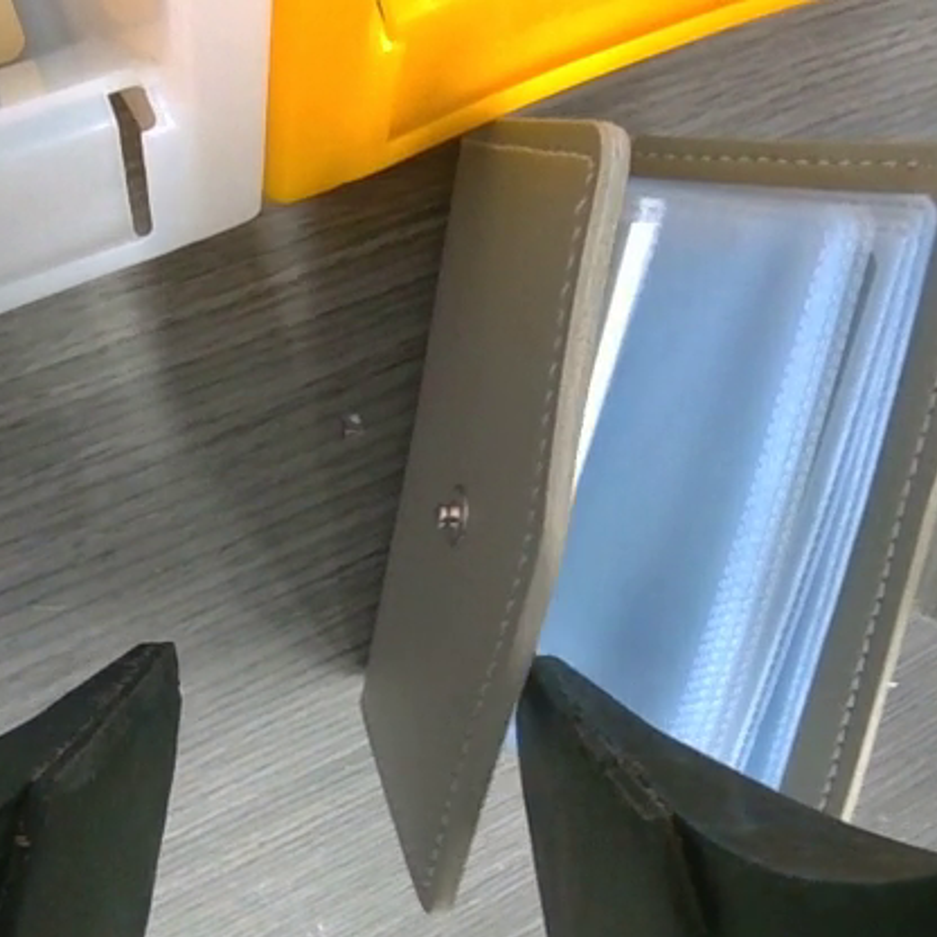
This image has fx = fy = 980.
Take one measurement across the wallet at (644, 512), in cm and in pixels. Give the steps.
Actual size ≈ 8.0 cm
Edges: (408, 469), (922, 563)
Size in the image = √((922 − 408)² + (563 − 469)²) = 523 px
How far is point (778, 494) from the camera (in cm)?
13.3
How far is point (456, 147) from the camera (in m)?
0.164
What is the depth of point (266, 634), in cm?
18.2
